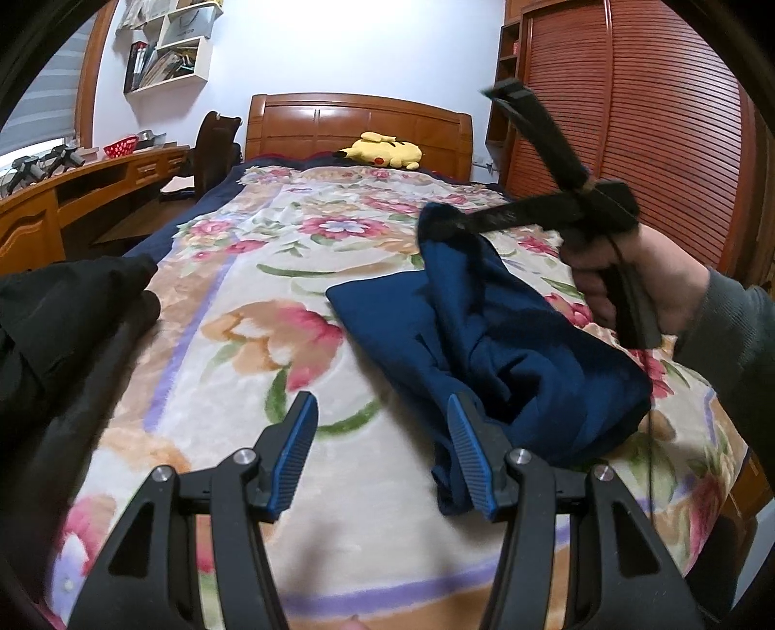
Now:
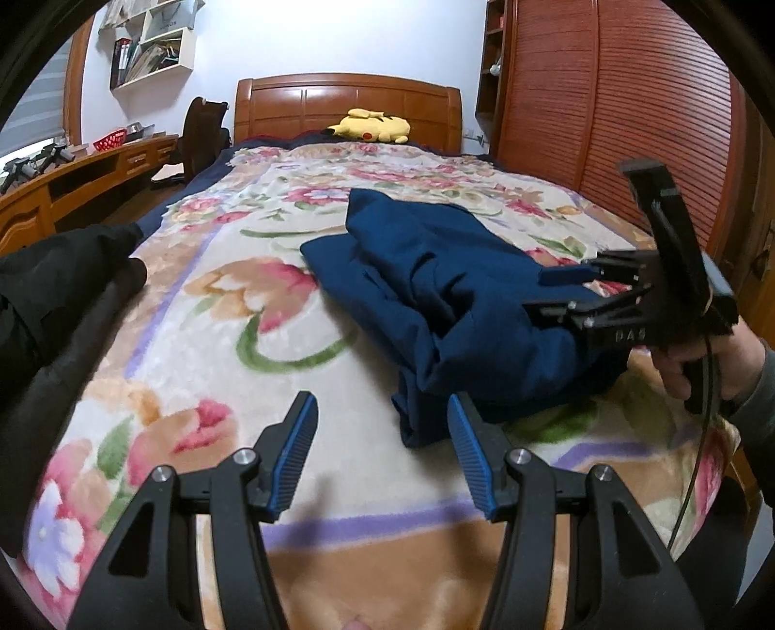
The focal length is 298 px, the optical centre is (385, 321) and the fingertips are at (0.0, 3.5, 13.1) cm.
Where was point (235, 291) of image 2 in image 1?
[257, 340]
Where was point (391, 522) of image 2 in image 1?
[426, 589]
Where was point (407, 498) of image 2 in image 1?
[445, 566]
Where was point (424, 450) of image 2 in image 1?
[463, 518]
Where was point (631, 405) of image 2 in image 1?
[639, 461]
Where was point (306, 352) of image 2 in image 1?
[338, 416]
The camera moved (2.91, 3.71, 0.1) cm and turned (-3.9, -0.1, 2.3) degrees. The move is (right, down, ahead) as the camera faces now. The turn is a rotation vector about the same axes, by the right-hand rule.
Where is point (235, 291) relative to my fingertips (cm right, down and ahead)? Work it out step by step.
Same point in image 1: (257, 340)
Lens distortion: too large to triangulate
Depth by eye ≈ 29.4 cm
Right of the camera ≈ -16.4 cm
Down from the camera ≈ -3.3 cm
From the fingertips = (right, down, depth) − fingertips = (-16.4, -3.3, 29.4) − (0.0, 3.5, 13.1) = (-16.4, -6.8, 16.3) cm
Between the fingers? no
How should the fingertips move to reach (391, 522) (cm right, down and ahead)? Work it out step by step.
Same point in image 1: (426, 589)
Lens distortion: too large to triangulate
Depth by eye ≈ 11.9 cm
Right of the camera ≈ 0.3 cm
Down from the camera ≈ 9.6 cm
From the fingertips = (right, down, depth) − fingertips = (0.3, 9.6, 11.9) − (0.0, 3.5, 13.1) = (0.3, 6.1, -1.2) cm
Between the fingers? no
